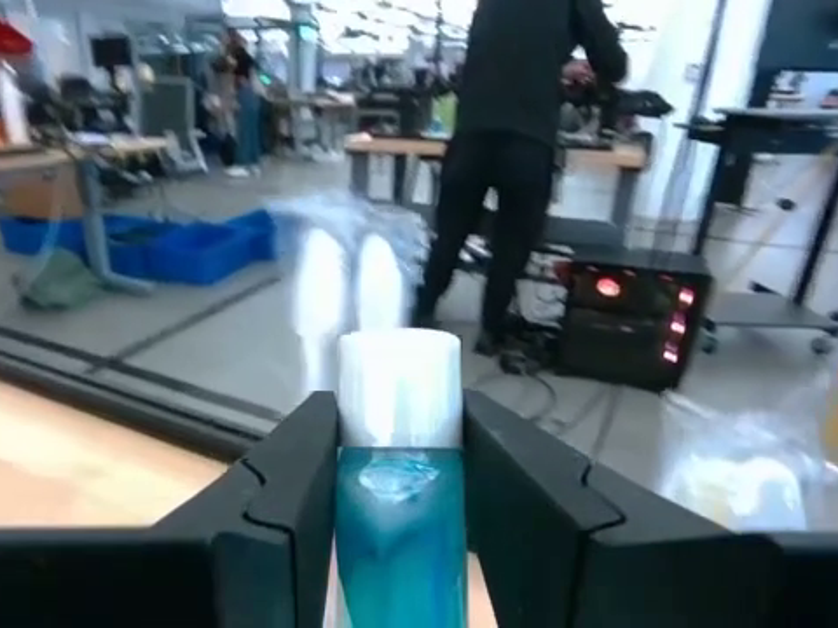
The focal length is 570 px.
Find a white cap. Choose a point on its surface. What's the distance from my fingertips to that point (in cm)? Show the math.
Where the fingertips would meet: pixel (394, 412), depth ≈ 10.9 cm
White cap: pixel (400, 363), depth ≈ 9.4 cm
Forward = object depth − fingertip depth = 9.4 − 10.9 = -1.5 cm
Right of the fingertips ≈ 0.0 cm
Down from the fingertips ≈ -1.1 cm
Straight-line distance = √(forward² + right² + down²) = √((-1.5)² + 0.0² + (-1.1)²) = 1.9 cm
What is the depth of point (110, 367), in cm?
224.9
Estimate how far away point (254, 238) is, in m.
3.390
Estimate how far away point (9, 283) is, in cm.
310.7
